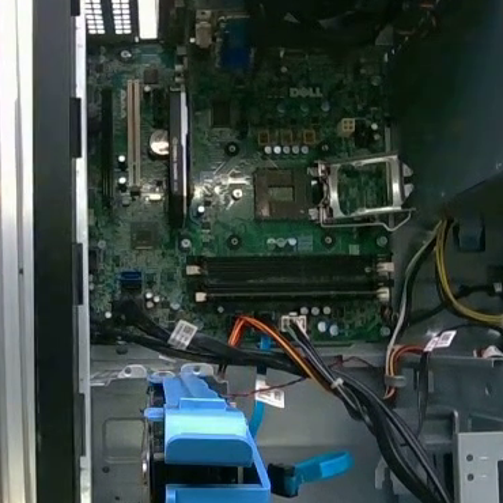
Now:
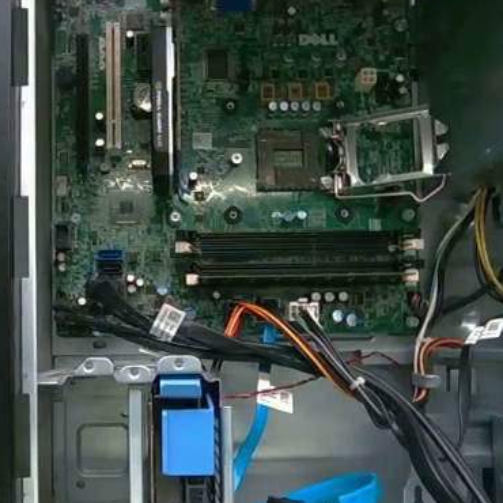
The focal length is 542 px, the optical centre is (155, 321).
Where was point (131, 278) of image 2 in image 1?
[149, 295]
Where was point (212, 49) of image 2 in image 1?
[217, 100]
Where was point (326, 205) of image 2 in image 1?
[313, 233]
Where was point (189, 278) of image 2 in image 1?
[198, 295]
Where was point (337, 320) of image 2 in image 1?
[322, 330]
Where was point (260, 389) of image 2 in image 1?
[257, 388]
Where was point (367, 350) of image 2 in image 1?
[347, 355]
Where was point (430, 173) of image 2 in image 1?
[398, 208]
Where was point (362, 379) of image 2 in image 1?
[340, 380]
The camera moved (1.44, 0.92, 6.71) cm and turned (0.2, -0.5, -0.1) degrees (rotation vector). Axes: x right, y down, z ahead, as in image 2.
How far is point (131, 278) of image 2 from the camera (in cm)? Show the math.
In image 1: (149, 295)
Lens distortion: small
With the camera's turn undone = (149, 295) rotated by (-0.2, 0.5, 0.1) degrees = (154, 297)
Shift in x = 154 − 131 = 23 px
Pixels from centre = 154 − 155 = -1 px
Depth = (focal length × move right − pixels from centre × move ahead) ÷ shift = (542 × 1.44 − (-1) × 6.71) ÷ 23 = (780.48 − (-6.71)) ÷ 23 = 787.19 ÷ 23 = 34.2 cm
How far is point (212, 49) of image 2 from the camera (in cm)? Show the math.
In image 1: (217, 100)
Lens distortion: small
With the camera's turn undone = (217, 100) rotated by (-0.2, 0.5, 0.1) degrees = (222, 102)
Shift in y = 102 − 49 = 53 px
Pixels from centre = 102 − 321 = -219 px
Depth = (focal length × move down − pixels from centre × move ahead) ÷ shift = (542 × 0.92 − (-219) × 6.71) ÷ 53 = (498.64 − (-1469.49)) ÷ 53 = 1968.13 ÷ 53 = 37.1 cm
